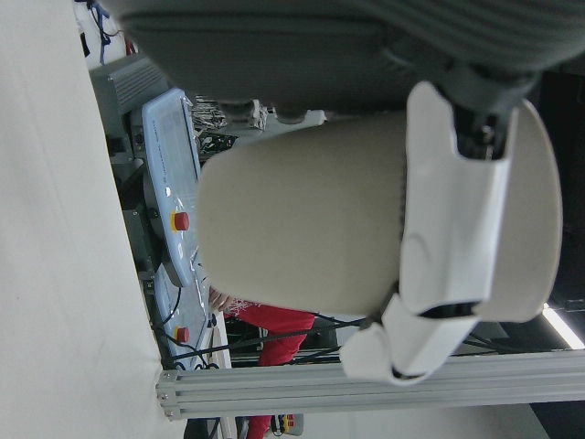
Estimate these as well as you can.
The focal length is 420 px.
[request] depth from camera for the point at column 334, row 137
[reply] I'd estimate 4.3 inches.
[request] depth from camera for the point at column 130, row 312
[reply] I'd estimate 20.1 inches.
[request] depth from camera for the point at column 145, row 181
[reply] I'd estimate 24.2 inches.
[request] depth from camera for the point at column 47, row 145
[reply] I'd estimate 14.5 inches.
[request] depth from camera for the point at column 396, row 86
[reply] I'd estimate 3.8 inches.
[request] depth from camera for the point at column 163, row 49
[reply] I'd estimate 3.2 inches.
